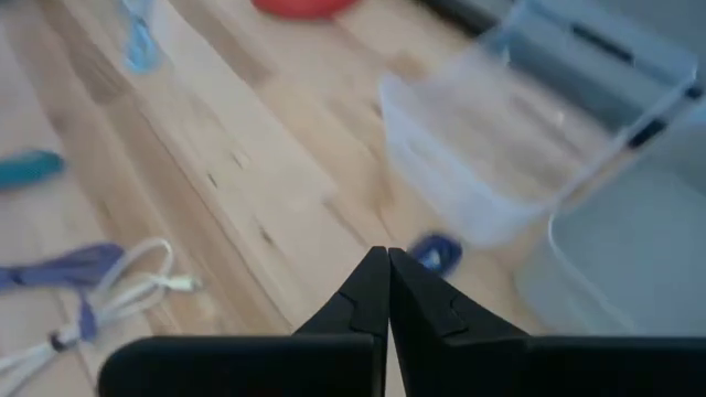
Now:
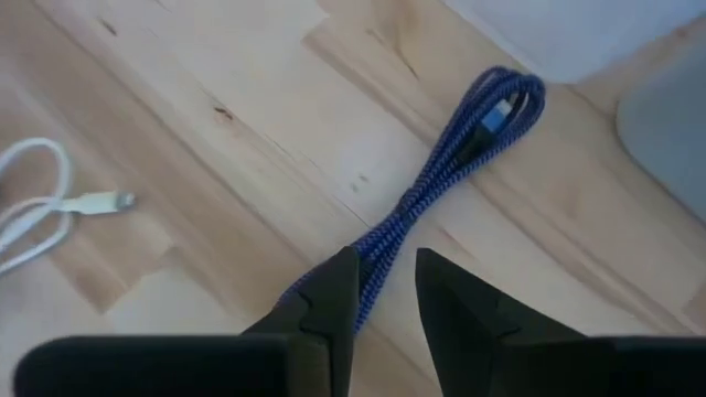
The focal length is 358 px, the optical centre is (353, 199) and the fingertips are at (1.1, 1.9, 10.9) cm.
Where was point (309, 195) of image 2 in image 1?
[307, 296]
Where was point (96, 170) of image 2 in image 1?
[184, 264]
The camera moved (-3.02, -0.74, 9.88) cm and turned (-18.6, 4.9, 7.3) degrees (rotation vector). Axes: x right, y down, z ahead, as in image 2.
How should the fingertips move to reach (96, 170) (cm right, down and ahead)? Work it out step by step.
Same point in image 1: (184, 264)
Lens distortion: small
Without the rotation = (184, 264) rotated by (18.6, -4.9, -7.3) degrees = (150, 171)
Disparity in x = 150 − 96 = 54 px
Pixels from centre = 150 − 353 = -203 px
Depth = (focal length × move right − pixels from centre × move ahead) ÷ disparity = (358 × (-3.02) − (-203) × 9.88) ÷ 54 = (-1081.16 − (-2005.64)) ÷ 54 = 924.48 ÷ 54 = 17.1 cm
Right of the camera ≈ -12.4 cm
Down from the camera ≈ -1.4 cm
From the fingertips = (right, down, depth) − fingertips = (-12.4, -1.4, 17.1) − (1.1, 1.9, 10.9) = (-13.5, -3.3, 6.2) cm
Between the fingers? no
